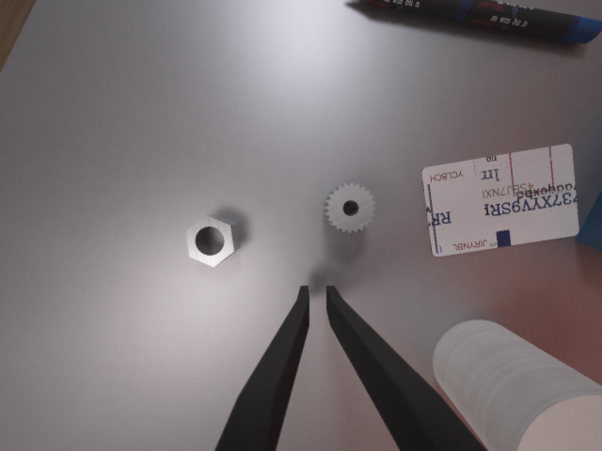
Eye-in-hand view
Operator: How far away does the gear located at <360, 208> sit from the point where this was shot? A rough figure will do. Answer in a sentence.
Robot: The camera is separated from the gear located at <360, 208> by 0.12 m.
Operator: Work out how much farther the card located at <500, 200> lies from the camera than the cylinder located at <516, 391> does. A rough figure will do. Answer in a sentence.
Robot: The extra depth of the card located at <500, 200> over the cylinder located at <516, 391> is 0.04 m.
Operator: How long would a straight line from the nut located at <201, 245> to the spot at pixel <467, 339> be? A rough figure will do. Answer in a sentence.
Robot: Between the nut located at <201, 245> and the spot at pixel <467, 339>, the distance is 0.16 m.
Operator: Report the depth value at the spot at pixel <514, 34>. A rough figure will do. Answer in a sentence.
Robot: The image puts the spot at pixel <514, 34> at a depth of 0.13 m.
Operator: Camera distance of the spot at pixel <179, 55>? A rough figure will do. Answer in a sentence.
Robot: The camera is separated from the spot at pixel <179, 55> by 0.14 m.
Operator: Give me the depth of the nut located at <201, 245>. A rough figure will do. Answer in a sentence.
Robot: The nut located at <201, 245> sits 0.14 m from the camera.
